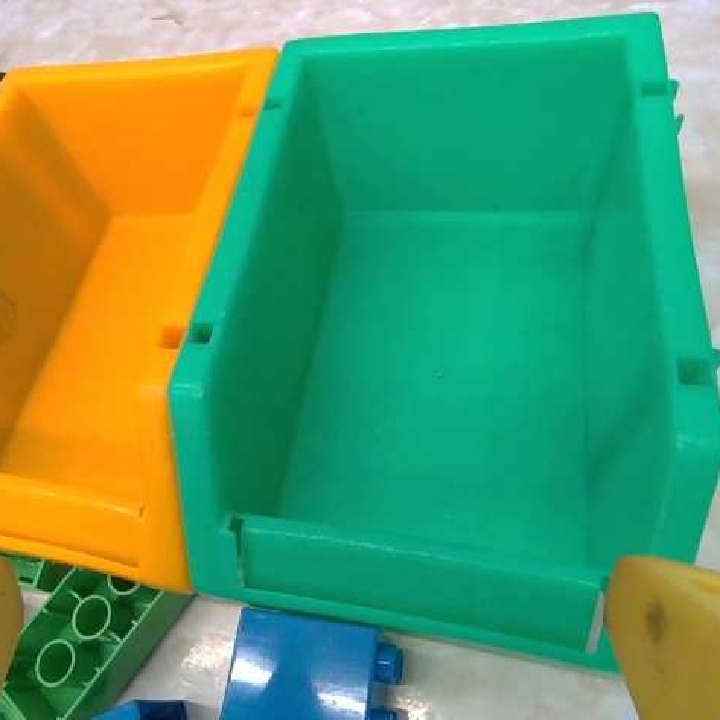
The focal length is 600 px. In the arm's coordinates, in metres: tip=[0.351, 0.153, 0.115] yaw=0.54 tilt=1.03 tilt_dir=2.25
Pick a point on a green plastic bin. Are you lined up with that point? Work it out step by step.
Green plastic bin: at (448, 396)
Where the gripper would land, going straight down: (380, 644)
Error right in the image ≈ 0.027 m
Error up in the image ≈ 0.083 m
Image right, in the arm's axes = (cos(yaw), sin(yaw)) = (cos(0.54), sin(0.54)) = (0.858, 0.514)
Image up, in the arm's axes = (-sin(yaw), cos(yaw)) = (-0.514, 0.858)
Move = error right × image right + error up × image up = 0.027 × (0.858, 0.514) + 0.083 × (-0.514, 0.858) = (-0.019, 0.085) m
Target = tip + move = (0.351, 0.153) + (-0.019, 0.085) = (0.332, 0.238) m
Length of the move = √((-0.019)² + 0.085²) = 0.087 m
Lined up (within 0.02 m)? 0.087 ≥ 0.02, so no
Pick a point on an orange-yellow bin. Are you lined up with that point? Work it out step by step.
Orange-yellow bin: at (0, 355)
Where the gripper would land, going straight down: (380, 644)
Error right in the image ≈ -0.144 m
Error up in the image ≈ 0.110 m
Image right, in the arm's axes = (cos(yaw), sin(yaw)) = (cos(0.54), sin(0.54)) = (0.858, 0.514)
Image up, in the arm's axes = (-sin(yaw), cos(yaw)) = (-0.514, 0.858)
Move = error right × image right + error up × image up = -0.144 × (0.858, 0.514) + 0.110 × (-0.514, 0.858) = (-0.180, 0.020) m
Target = tip + move = (0.351, 0.153) + (-0.180, 0.020) = (0.171, 0.173) m
Length of the move = √((-0.180)² + 0.020²) = 0.181 m
Lined up (within 0.02 m)? 0.181 ≥ 0.02, so no
